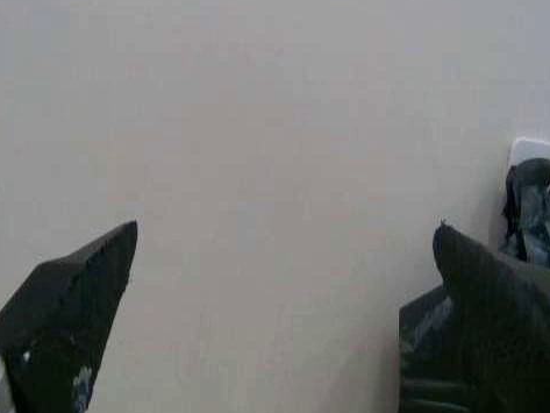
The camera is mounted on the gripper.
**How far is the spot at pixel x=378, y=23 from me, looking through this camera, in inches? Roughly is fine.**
17 in

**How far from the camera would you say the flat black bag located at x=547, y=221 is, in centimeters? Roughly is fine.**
39 cm

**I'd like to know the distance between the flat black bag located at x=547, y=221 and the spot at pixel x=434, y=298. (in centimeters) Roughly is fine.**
12 cm

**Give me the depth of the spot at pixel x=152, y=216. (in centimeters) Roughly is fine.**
39 cm

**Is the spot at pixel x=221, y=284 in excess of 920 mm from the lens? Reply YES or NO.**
NO

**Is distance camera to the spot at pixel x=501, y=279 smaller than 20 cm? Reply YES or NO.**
YES

